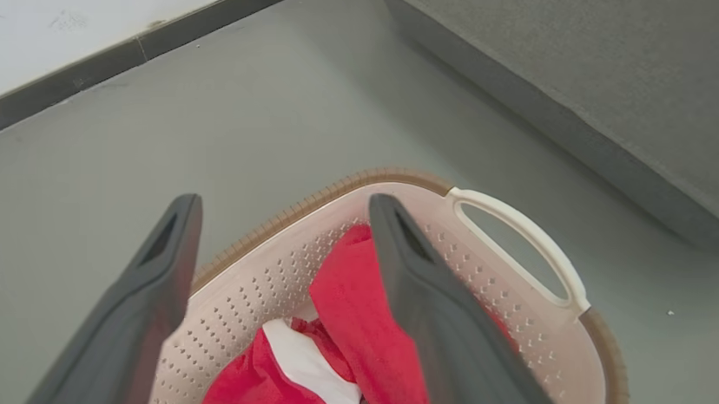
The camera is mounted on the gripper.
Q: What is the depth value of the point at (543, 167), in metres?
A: The depth is 0.575 m.
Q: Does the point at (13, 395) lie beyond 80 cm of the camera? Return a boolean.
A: false
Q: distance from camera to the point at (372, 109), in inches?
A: Estimated at 24.0 in.
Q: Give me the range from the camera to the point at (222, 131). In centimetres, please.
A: Somewhere near 56.9 cm.
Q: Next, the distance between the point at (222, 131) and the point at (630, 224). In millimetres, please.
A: Close to 524 mm.
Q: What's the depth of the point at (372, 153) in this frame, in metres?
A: Looks like 0.570 m.
